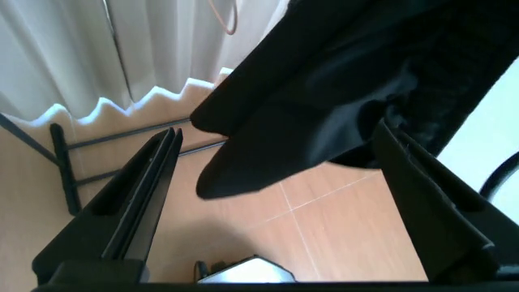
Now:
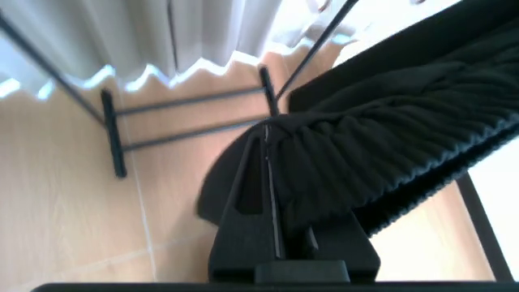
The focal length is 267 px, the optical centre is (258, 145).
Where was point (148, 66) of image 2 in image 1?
[101, 99]
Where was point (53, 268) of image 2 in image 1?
out of view
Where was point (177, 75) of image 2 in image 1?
[132, 104]
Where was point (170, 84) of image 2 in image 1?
[126, 113]
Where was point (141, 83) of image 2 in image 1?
[95, 115]
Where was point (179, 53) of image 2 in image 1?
[132, 85]
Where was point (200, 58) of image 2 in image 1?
[154, 87]
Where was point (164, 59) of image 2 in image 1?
[117, 92]
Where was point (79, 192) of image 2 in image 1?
[27, 235]
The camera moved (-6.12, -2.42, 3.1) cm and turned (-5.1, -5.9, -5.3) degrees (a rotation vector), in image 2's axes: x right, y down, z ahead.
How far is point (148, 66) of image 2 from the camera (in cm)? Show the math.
Match in image 1: (101, 99)
Lens distortion: small
Without the rotation = (101, 99) rotated by (5.1, 5.9, 5.3) degrees = (139, 64)
Shift in x = 139 - 148 = -9 px, too small to triangulate
Depth by eye ≈ 127.9 cm
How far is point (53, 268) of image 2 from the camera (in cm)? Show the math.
Match in image 1: out of view, so can't triangulate
Depth by eye ≈ 100.4 cm
